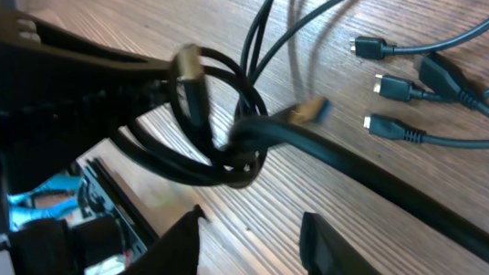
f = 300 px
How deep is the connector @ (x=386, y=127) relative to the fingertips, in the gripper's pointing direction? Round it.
About 12cm, forward only.
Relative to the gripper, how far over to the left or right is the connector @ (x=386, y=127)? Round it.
Best guess: 9cm right.
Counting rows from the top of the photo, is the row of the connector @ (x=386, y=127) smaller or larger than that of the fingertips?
The row number is smaller for the connector @ (x=386, y=127).
